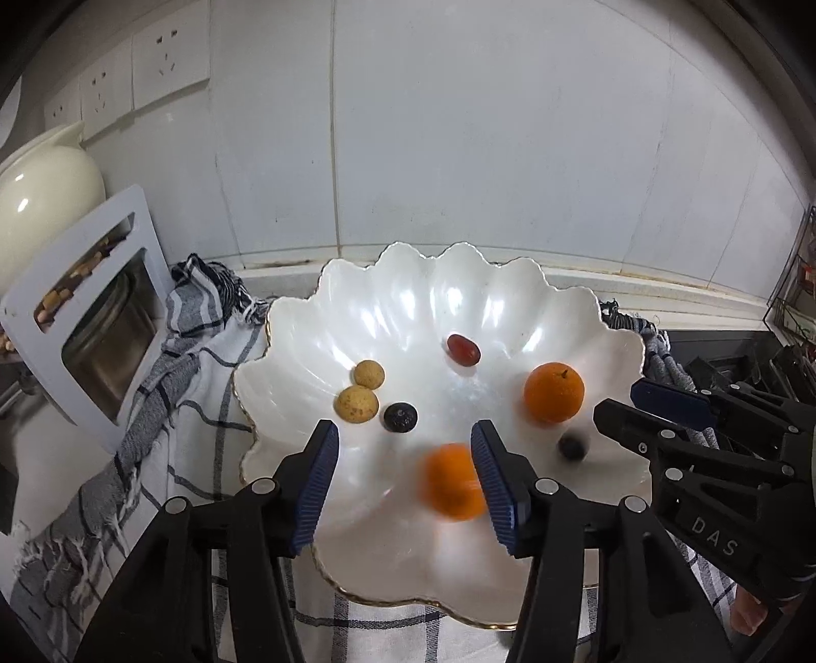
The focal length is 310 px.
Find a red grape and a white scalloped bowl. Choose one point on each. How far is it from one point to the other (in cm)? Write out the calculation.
Red grape: at (463, 350), depth ≈ 24.9 cm
White scalloped bowl: at (408, 306), depth ≈ 26.7 cm
Difference across the image ≈ 5.7 cm
Depth difference = 26.7 − 24.9 = 1.8 cm
Total distance = √(difference across the image² + depth difference²) = √(5.7² + 1.8²) = 6.0 cm
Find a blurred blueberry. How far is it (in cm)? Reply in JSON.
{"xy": [571, 448], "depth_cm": 19.1}
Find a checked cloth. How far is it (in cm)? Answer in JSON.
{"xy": [169, 408], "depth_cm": 19.4}
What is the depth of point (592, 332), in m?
0.233
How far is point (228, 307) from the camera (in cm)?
26.2
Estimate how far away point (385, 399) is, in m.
0.223
